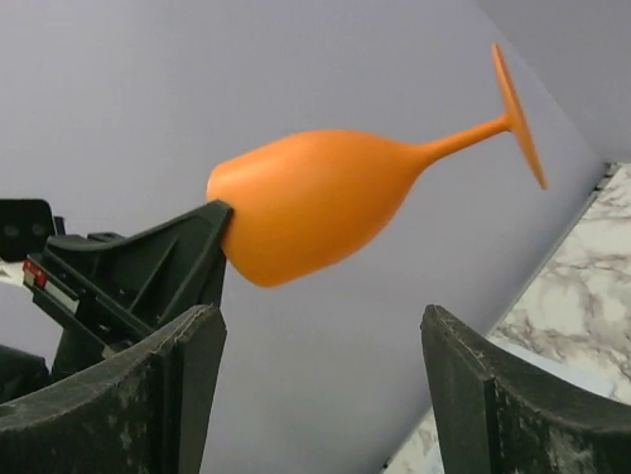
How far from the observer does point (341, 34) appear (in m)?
0.713

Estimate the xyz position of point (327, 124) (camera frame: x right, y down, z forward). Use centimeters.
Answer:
(1.8, -16.3, 72.5)

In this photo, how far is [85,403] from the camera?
7.8 cm

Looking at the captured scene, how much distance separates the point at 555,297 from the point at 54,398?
31.01 inches

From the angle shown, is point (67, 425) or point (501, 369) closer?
point (67, 425)

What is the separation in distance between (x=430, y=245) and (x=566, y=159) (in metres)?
0.302

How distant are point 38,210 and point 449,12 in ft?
2.164

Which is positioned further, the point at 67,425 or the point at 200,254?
the point at 200,254

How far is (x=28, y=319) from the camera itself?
650 millimetres

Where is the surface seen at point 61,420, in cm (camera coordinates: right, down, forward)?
(-3.5, 2.5, 6.9)

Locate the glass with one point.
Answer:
[323, 200]

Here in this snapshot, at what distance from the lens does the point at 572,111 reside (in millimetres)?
831

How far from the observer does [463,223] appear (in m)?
0.816

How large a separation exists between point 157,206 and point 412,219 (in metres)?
0.383

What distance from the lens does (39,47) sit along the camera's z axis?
0.613m

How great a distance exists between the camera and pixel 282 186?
26.0 cm

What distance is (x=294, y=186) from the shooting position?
0.258 m

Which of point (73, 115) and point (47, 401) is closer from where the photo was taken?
point (47, 401)
